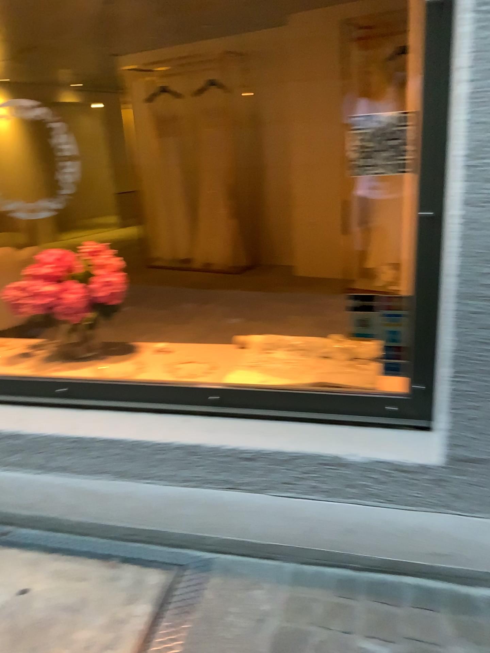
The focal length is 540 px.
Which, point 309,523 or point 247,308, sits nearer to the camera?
point 309,523

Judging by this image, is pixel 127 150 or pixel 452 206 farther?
pixel 127 150

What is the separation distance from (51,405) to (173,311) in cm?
235

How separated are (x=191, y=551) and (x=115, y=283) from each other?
951mm

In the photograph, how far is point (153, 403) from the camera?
1.77 meters

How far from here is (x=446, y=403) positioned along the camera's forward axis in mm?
1359

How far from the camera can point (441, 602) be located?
56.7 inches

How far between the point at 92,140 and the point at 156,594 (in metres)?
4.02

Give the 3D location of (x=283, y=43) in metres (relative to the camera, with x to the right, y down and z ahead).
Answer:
(0.29, -2.02, 3.97)

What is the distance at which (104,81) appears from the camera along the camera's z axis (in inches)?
177

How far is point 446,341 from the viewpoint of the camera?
130cm

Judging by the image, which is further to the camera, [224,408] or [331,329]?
[331,329]

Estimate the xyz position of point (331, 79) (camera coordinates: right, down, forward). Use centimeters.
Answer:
(63, -173, 393)

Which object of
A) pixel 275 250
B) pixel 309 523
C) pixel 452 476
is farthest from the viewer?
pixel 275 250

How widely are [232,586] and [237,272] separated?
324cm

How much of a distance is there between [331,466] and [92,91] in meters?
4.11

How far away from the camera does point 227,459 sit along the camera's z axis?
1570mm

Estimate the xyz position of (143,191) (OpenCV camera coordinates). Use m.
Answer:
(-0.86, -1.09, 4.64)

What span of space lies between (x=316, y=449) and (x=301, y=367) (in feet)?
1.21

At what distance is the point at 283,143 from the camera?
13.6 ft

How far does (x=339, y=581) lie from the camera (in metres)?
1.52

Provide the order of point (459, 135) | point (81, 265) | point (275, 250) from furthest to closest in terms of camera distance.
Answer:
point (275, 250) → point (81, 265) → point (459, 135)

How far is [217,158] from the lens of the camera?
4.34 meters
